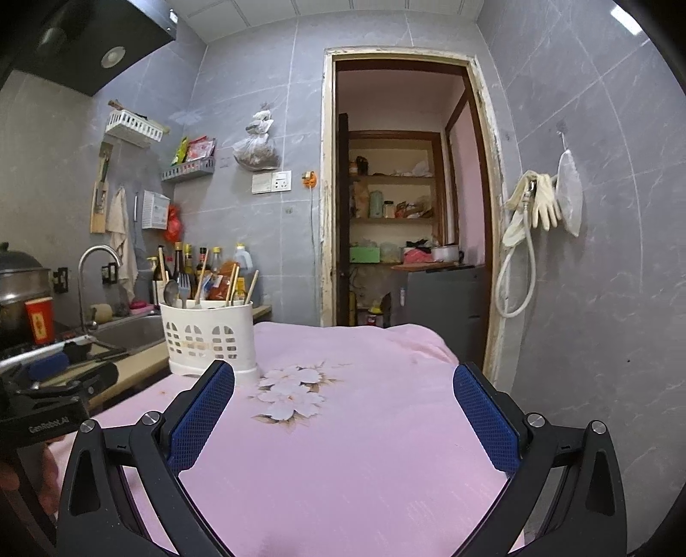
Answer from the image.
Give me the range from the camera to the spoon seen at [170, 291]. Answer in a sentence. Its depth is about 40.2 cm.
Give me the range from the camera to point [314, 416]. Answer in a sentence. Its depth is about 29.8 cm.
Give me the range from the camera to point [306, 421]. Answer in a sentence. Its depth is about 28.5 cm.
Give me the range from the camera to point [394, 232]. Answer in a sentence. Its depth is about 221.0 cm.
Give me the range from the camera to point [374, 347]. Answer in a sentence. Its depth is about 53.4 cm.
